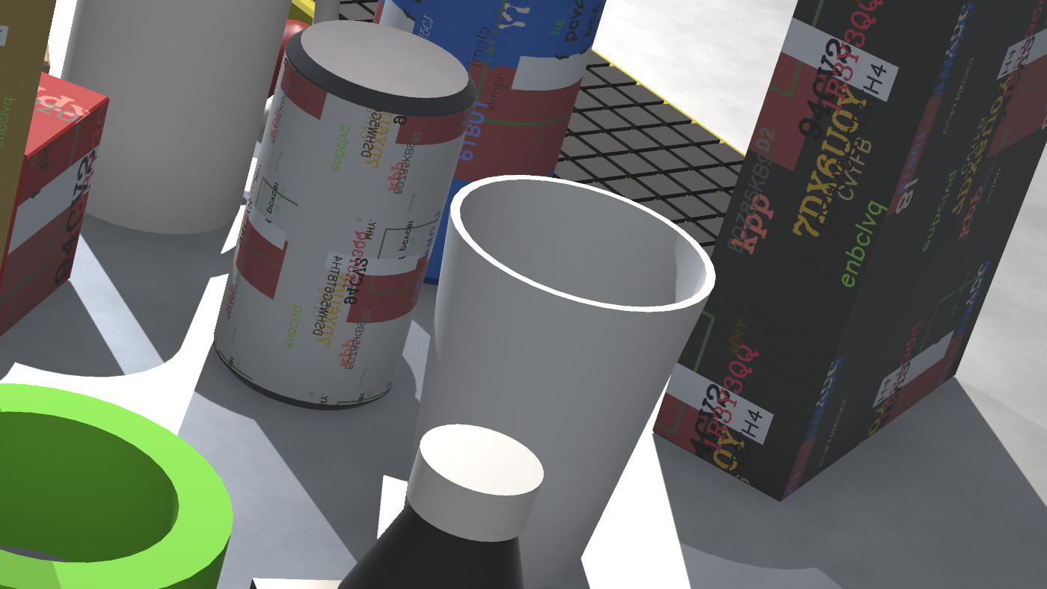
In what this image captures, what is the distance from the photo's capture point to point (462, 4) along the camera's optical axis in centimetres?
100.9

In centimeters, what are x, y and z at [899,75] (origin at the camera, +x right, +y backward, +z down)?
(12.5, -92.0, -7.3)

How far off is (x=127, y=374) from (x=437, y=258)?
0.509 ft

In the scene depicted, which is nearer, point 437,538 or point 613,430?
point 437,538

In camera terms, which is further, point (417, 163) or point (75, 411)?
point (417, 163)

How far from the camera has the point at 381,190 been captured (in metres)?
0.92

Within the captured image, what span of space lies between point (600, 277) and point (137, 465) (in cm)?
17.8

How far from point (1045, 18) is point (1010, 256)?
268mm

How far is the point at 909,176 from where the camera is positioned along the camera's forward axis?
0.94m

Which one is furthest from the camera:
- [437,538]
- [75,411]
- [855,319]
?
[855,319]

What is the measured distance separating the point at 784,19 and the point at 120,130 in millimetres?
514

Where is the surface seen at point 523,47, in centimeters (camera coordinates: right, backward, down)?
(0.0, -101.6, -9.1)

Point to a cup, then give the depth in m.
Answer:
[559,342], 0.837 m

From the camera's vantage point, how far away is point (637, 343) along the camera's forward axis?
0.84 metres

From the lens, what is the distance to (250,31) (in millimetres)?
1014

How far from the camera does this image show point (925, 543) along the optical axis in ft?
3.25

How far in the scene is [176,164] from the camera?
1029 mm

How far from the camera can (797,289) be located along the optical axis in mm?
961
